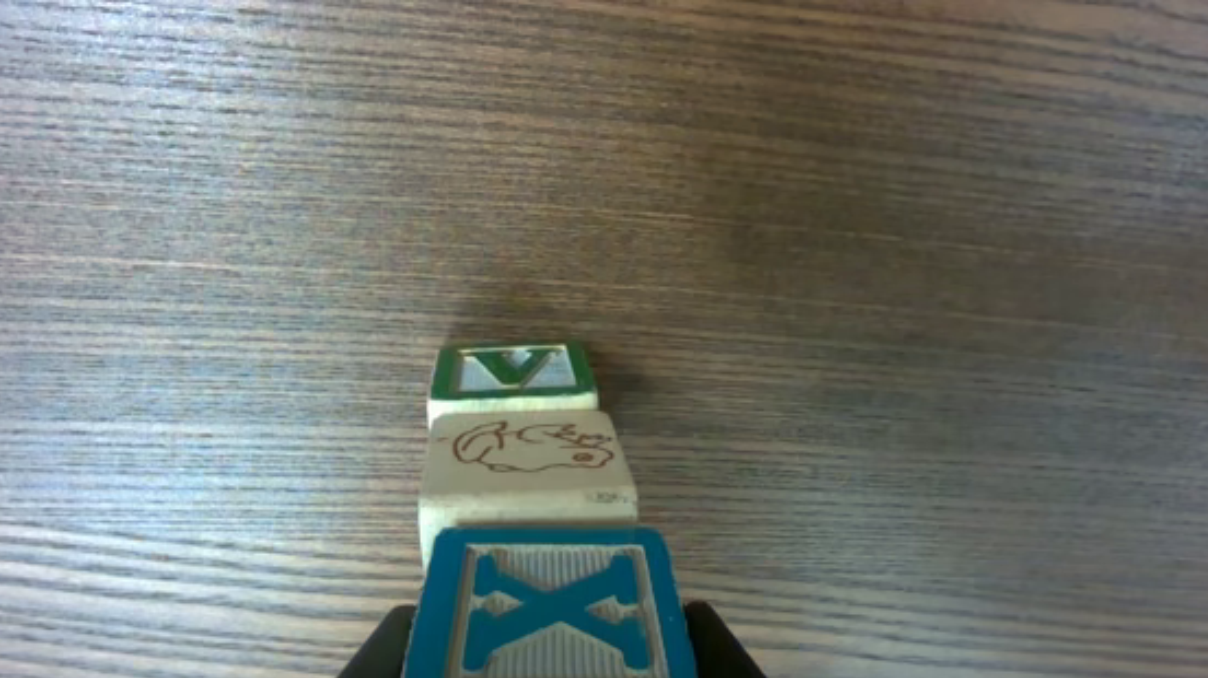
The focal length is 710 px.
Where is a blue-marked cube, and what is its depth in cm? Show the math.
Pixel: (550, 657)
Opposite edges: (408, 657), (692, 657)
Size in pixels = 692 - 408 = 284 px
Actual size ≈ 3.0 cm
Depth = focal length * actual size / size in pixels = 710 * 3.0 / 284 = 7.5 cm
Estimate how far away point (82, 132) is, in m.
0.130
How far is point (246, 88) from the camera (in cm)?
12.9
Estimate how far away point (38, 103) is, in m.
0.127
